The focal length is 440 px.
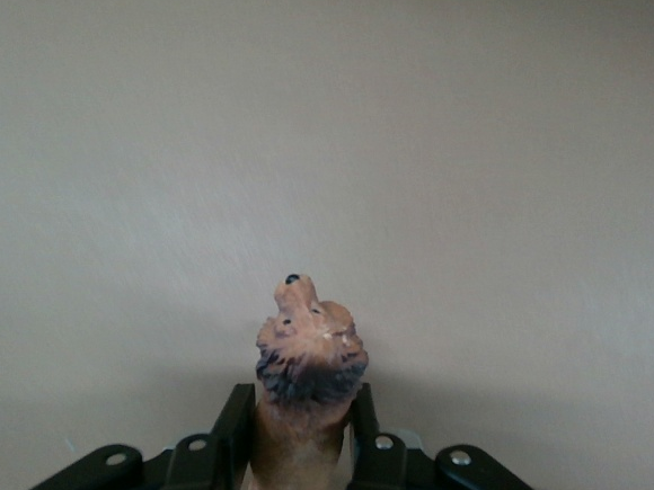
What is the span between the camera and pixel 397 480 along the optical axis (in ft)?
0.324

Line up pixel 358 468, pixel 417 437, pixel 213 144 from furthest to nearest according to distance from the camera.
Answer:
pixel 213 144, pixel 417 437, pixel 358 468

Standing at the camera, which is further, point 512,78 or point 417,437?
point 512,78

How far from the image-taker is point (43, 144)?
202mm

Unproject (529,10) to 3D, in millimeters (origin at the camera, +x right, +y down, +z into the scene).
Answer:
(105, -122, 225)

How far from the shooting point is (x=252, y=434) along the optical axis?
142 mm

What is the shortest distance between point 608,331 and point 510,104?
0.389ft

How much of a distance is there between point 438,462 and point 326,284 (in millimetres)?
101

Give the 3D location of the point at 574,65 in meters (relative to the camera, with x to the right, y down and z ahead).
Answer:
(0.126, -0.092, 0.221)

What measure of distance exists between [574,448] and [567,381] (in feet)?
0.096

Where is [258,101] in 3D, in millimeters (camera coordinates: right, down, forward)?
(-33, -69, 211)

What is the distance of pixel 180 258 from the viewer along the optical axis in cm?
19.8

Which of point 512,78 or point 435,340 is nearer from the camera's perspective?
point 435,340

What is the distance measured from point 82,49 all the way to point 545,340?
0.851 ft

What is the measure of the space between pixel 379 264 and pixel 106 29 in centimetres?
17.5

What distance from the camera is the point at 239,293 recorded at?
7.73 inches

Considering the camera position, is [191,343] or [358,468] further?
[191,343]

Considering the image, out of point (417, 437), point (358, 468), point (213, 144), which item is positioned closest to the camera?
point (358, 468)

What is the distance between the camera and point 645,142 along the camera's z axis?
0.710 ft

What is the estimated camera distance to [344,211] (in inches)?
8.04

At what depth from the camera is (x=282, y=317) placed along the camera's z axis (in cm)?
12.7

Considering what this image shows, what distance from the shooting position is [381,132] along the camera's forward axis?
0.211 meters

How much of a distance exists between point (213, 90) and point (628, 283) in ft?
0.717
